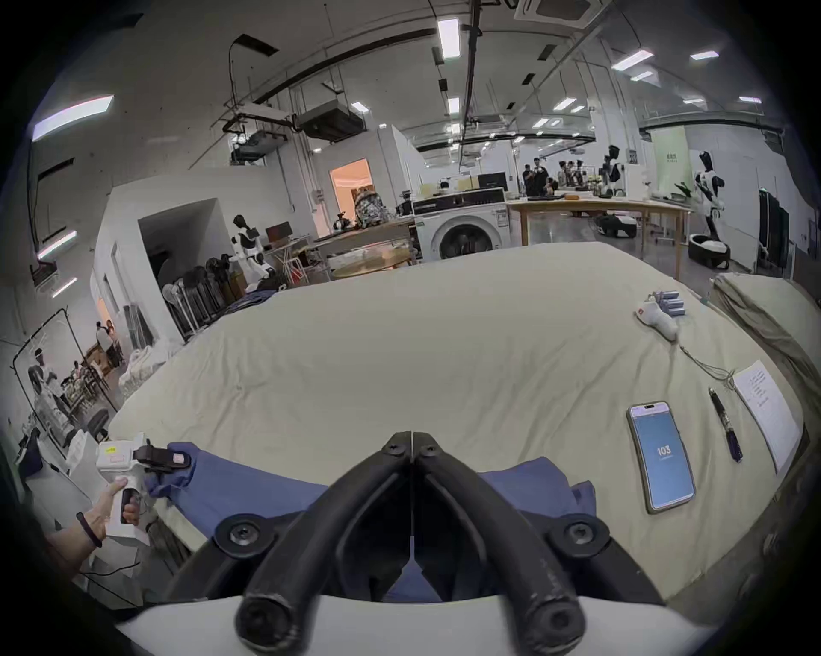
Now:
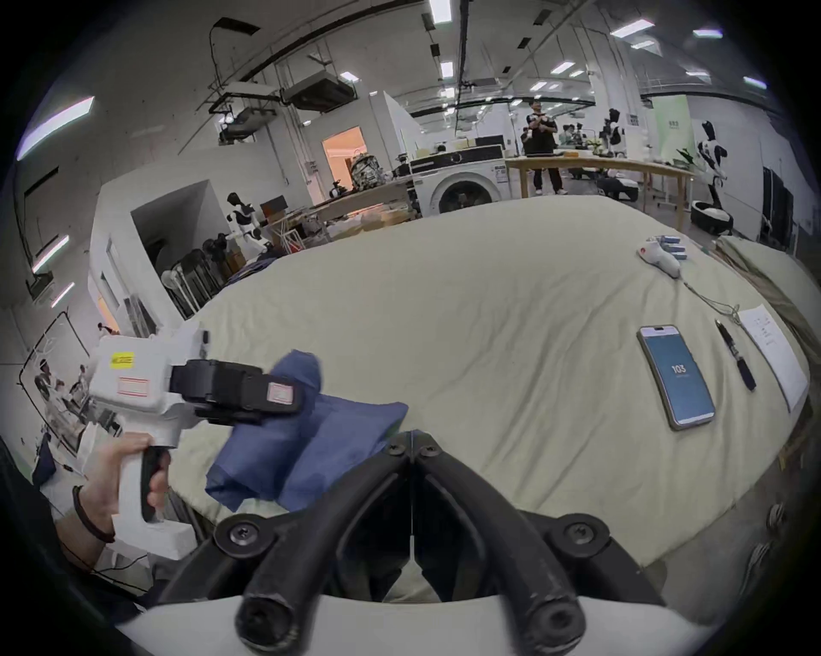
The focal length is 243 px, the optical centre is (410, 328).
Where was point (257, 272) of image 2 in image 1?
[255, 305]
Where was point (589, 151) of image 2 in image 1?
[589, 191]
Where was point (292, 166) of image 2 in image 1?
[299, 193]
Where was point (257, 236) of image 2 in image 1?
[260, 261]
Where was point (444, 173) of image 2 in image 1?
[446, 216]
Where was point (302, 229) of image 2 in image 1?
[305, 258]
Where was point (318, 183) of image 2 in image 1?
[324, 212]
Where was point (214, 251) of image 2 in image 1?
[217, 271]
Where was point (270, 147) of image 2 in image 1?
[279, 172]
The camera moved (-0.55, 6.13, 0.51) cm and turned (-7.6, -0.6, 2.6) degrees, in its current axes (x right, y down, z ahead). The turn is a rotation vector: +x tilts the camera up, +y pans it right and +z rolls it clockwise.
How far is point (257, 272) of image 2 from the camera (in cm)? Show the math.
Match in image 1: (255, 305)
Lens distortion: too large to triangulate
Depth by eye ≈ 109.5 cm
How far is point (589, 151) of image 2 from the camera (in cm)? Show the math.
Match in image 1: (589, 191)
Lens distortion: too large to triangulate
Depth by eye ≈ 119.4 cm
